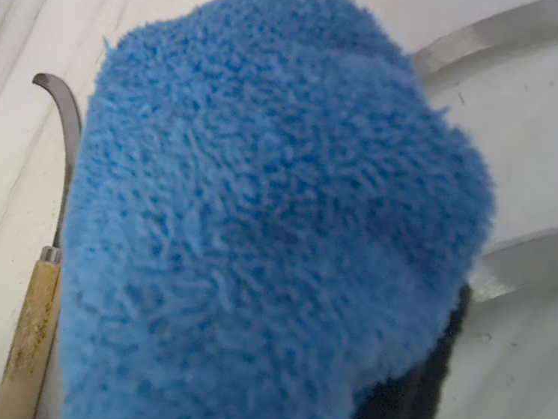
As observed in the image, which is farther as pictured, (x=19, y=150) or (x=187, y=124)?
(x=19, y=150)

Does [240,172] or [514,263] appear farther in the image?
[514,263]

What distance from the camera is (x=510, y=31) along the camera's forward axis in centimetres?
21.0

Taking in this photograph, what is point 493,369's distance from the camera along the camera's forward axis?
188mm

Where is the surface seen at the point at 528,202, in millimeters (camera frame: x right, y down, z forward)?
(84, -4, 195)

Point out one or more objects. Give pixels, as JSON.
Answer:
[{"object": "blue fluffy rag", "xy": [253, 266]}]

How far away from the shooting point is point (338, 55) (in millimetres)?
75

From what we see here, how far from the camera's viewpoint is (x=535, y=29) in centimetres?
20.5

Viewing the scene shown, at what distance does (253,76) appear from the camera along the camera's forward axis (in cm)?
7.1

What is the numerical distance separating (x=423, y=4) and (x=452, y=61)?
0.103 ft

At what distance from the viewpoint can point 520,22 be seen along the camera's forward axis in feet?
0.683

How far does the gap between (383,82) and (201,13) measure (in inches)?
1.26

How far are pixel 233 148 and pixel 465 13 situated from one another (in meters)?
0.190

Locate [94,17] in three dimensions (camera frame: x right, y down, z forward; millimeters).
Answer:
(-142, -138, 358)

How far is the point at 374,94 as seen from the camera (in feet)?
0.233

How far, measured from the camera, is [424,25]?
8.98 inches

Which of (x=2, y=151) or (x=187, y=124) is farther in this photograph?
(x=2, y=151)

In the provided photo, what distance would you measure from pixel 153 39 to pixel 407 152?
43 millimetres
